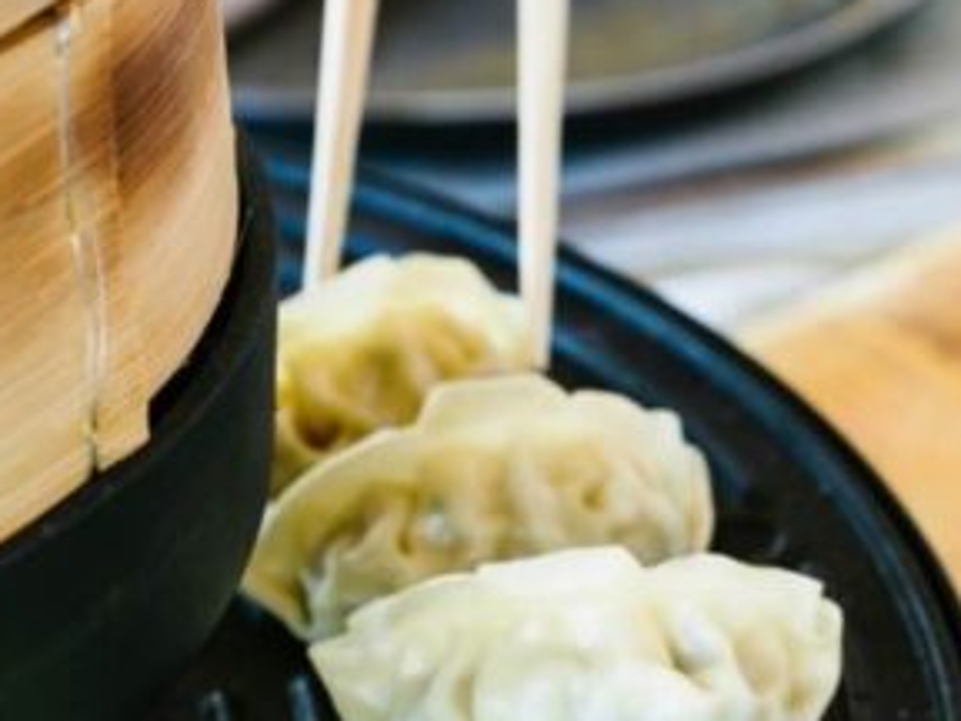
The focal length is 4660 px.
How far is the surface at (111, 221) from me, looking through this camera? 0.678 m
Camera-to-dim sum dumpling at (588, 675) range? 0.754 m
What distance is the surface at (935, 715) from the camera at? 0.777 m
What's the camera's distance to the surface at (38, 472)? 0.679 m
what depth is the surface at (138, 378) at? 0.694 m
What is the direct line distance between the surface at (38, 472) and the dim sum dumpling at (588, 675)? 0.113 m
